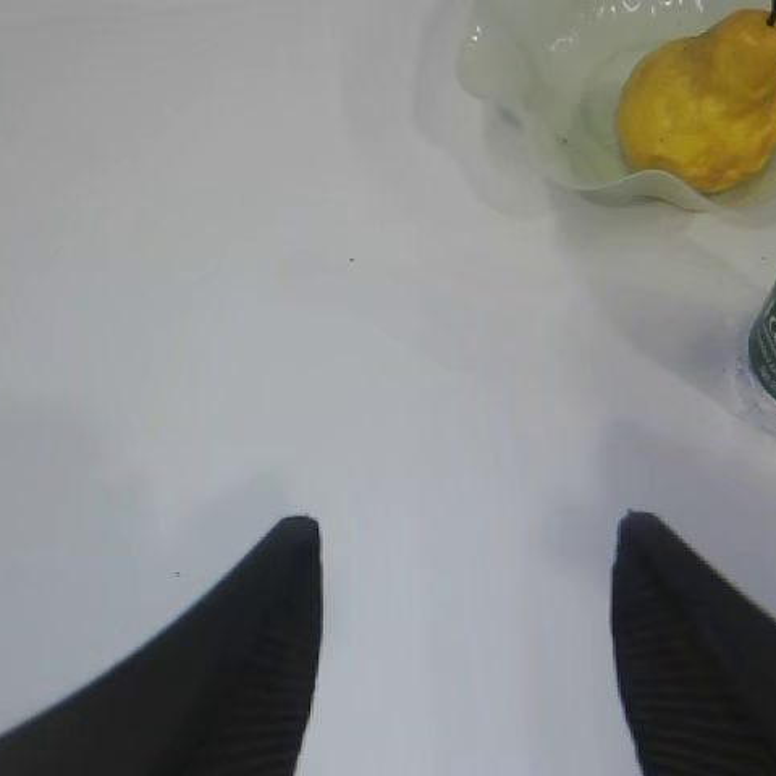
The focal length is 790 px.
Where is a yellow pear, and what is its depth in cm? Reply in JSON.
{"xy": [700, 113], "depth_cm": 33.7}
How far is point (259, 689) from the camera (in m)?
0.086
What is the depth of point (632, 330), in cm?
35.7
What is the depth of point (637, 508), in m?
0.320
